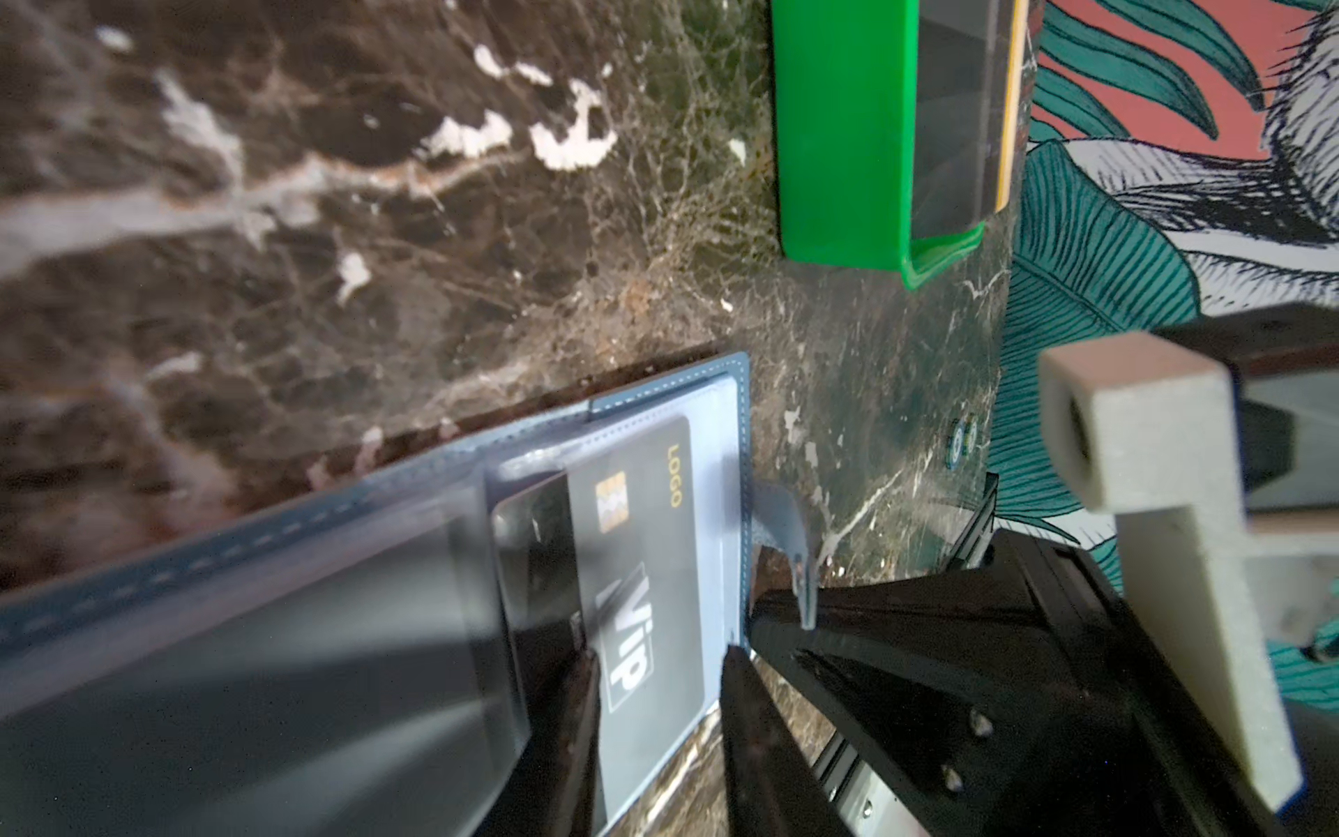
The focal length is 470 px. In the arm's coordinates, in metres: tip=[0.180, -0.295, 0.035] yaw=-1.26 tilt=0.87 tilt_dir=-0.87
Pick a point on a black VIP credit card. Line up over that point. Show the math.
Black VIP credit card: at (630, 489)
Spot straight below the gripper: (603, 643)
Error right in the image ≈ 0.009 m
Error up in the image ≈ 0.031 m
Image right, in the arm's axes = (cos(yaw), sin(yaw)) = (cos(-1.26), sin(-1.26)) = (0.306, -0.952)
Image up, in the arm's axes = (-sin(yaw), cos(yaw)) = (0.952, 0.306)
Move = error right · image right + error up · image up = 0.009 · (0.306, -0.952) + 0.031 · (0.952, 0.306) = (0.032, 0.001) m
Goal = tip + move = (0.180, -0.295) + (0.032, 0.001) = (0.212, -0.294) m
Length of the move = √(0.032² + 0.001²) = 0.032 m
Lined up already (within 0.02 m)? 0.032 ≥ 0.02, so no
